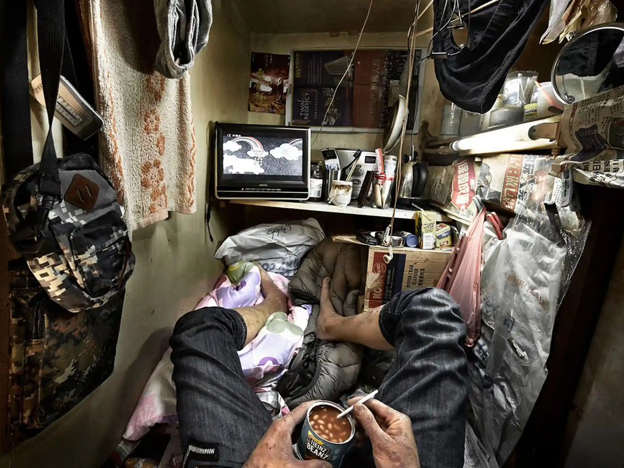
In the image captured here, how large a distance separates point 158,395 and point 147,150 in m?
0.77

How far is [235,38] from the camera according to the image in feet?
5.33

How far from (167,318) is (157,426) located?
360 mm

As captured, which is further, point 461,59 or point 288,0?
point 288,0

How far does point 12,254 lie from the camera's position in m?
0.54

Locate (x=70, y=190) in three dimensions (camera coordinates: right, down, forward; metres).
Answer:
(-0.41, -0.07, 0.52)

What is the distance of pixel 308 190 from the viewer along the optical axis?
151 cm

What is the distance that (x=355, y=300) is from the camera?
4.98ft

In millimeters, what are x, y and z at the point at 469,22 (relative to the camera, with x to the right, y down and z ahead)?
(443, -597, 888)

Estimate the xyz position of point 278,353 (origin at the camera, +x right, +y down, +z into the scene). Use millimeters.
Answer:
(-129, 450, 1162)

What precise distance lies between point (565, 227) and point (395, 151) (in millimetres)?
1119

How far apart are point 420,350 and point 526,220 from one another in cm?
50

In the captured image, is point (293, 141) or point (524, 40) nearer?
point (524, 40)

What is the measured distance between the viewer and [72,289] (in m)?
0.51

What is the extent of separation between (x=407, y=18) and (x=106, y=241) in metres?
1.82

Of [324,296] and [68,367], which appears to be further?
[324,296]

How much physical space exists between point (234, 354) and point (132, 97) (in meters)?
0.77

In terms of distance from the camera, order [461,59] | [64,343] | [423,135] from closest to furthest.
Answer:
[64,343]
[461,59]
[423,135]

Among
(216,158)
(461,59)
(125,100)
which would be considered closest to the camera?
(125,100)

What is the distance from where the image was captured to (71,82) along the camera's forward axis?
0.58 metres

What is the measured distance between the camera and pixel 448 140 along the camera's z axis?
1.61 metres

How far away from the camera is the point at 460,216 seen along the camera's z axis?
1314mm

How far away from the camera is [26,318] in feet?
1.65
